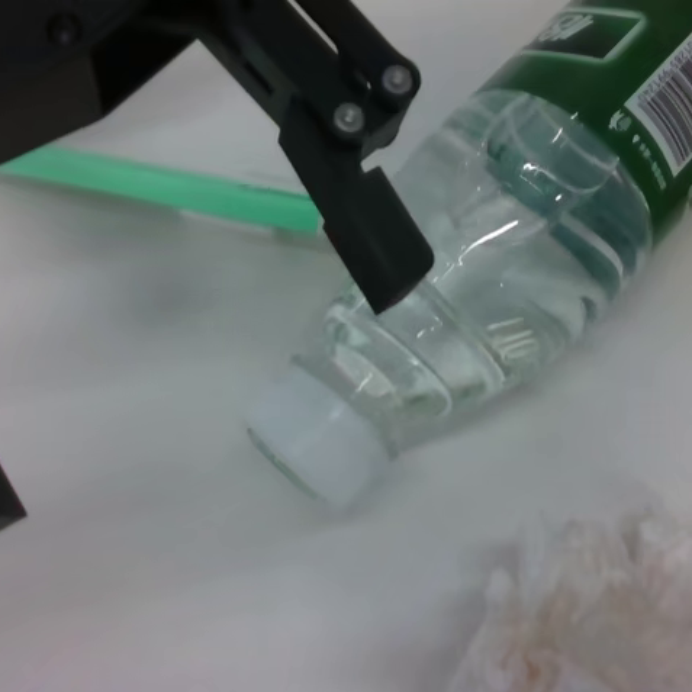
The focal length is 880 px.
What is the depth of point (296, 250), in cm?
24.9
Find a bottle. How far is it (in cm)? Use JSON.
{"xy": [543, 195], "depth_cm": 19.4}
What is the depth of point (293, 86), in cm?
13.3
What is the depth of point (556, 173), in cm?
19.4
